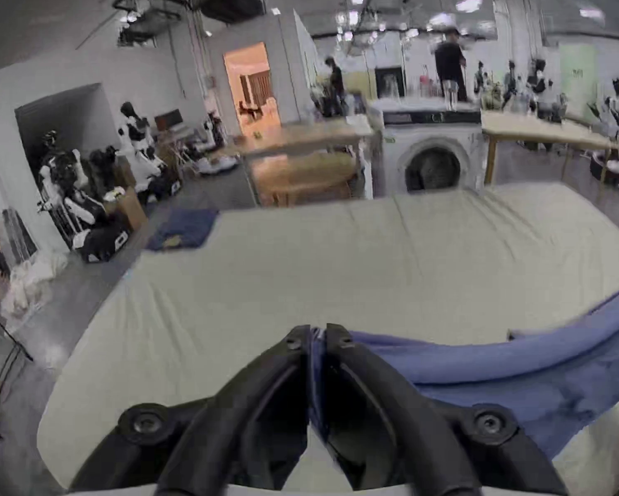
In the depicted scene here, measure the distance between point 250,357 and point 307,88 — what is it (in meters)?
5.97

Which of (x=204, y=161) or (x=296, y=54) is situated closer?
(x=204, y=161)

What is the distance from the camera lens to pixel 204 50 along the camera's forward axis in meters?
4.01

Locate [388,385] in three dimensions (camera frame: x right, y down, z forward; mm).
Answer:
(29, 52, 77)

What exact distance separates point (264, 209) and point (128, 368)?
744 millimetres

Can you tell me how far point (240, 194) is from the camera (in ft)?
8.68

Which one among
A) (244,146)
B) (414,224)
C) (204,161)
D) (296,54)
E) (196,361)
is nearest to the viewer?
(196,361)

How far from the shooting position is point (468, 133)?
0.96 meters

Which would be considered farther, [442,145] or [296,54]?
[296,54]

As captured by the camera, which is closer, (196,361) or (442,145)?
(196,361)

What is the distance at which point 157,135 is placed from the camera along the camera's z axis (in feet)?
12.76

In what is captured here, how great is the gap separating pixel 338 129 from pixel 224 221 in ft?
2.82

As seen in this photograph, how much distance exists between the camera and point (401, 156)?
1109 millimetres

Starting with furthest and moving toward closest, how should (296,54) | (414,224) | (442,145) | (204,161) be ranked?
(296,54)
(204,161)
(442,145)
(414,224)

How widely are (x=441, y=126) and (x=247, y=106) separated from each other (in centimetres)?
573.9

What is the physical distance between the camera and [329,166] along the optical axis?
158.8 centimetres

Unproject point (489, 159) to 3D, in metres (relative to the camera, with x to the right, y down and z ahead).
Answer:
(1.079, -0.502, 1.067)

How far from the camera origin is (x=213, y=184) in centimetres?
314.3

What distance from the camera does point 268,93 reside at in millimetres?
5037

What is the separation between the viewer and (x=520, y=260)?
0.47 meters

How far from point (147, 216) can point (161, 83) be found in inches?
143.46

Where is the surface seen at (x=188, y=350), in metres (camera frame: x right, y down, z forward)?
(-0.267, 0.234, 0.456)

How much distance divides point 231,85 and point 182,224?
5.90 metres
